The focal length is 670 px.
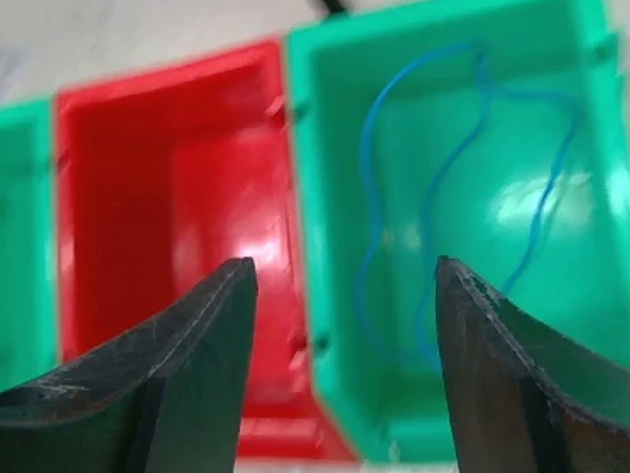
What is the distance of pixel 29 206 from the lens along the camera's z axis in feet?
1.361

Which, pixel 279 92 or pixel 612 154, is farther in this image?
pixel 279 92

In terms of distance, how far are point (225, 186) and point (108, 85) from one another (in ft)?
0.282

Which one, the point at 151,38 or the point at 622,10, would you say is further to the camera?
the point at 151,38

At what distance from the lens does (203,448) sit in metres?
0.102

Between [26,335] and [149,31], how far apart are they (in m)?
0.196

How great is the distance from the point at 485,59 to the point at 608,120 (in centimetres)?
7.5

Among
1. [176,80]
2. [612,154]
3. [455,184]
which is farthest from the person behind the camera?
[455,184]

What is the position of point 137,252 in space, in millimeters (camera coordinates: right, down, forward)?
(-90, 8, 344)

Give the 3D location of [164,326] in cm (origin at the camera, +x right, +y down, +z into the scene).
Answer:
(-2.2, 1.3, 10.2)

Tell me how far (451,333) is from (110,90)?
0.223 metres

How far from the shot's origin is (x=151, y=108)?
1.018 ft

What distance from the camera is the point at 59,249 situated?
303 mm

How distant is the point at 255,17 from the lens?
1.181ft

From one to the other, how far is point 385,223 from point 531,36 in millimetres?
111

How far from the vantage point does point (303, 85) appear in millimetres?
257

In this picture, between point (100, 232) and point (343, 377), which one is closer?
point (343, 377)

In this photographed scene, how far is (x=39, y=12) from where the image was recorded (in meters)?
0.427

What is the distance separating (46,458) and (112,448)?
0.044 ft

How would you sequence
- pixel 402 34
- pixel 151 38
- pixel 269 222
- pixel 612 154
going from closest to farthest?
pixel 612 154 < pixel 402 34 < pixel 269 222 < pixel 151 38

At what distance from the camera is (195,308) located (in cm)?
11.1

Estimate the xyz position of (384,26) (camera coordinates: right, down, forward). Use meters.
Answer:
(0.026, -0.079, 0.245)

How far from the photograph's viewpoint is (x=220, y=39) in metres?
0.369
